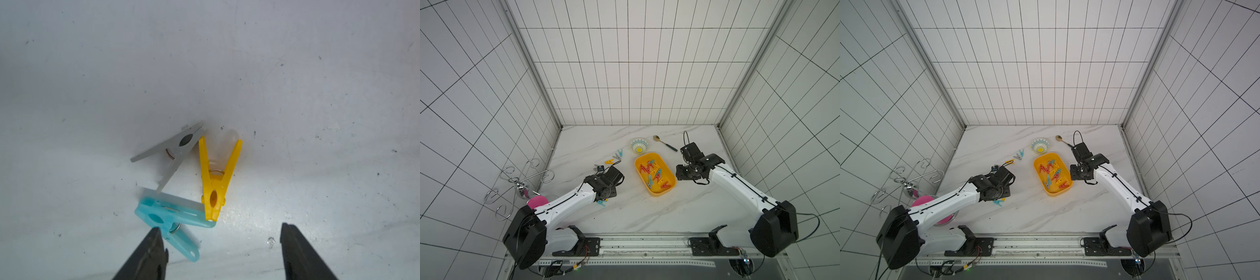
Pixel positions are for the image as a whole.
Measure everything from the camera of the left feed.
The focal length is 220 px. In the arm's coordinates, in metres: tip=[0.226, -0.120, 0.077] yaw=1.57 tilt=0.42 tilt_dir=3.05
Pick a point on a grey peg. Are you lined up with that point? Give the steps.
Grey peg: pixel (178, 148)
Going straight down, the gripper lands at: (212, 185)
Offset right in the picture ≈ -0.024 m
Offset up in the picture ≈ 0.024 m
Picture right, in the arm's axes = (cos(yaw), sin(yaw)) = (cos(1.57), sin(1.57)) = (0.001, 1.000)
Picture up, in the arm's axes = (-sin(yaw), cos(yaw)) = (-1.000, 0.001)
Move = offset right · picture right + offset up · picture up = -0.024 · (0.001, 1.000) + 0.024 · (-1.000, 0.001) = (-0.024, -0.024) m
Goal = tip + move = (0.226, -0.120) + (-0.024, -0.024) = (0.202, -0.144) m
Distance to move = √((-0.024)² + (-0.024)²) = 0.034 m
Lined up (within 0.02 m)? 0.034 ≥ 0.02, so no
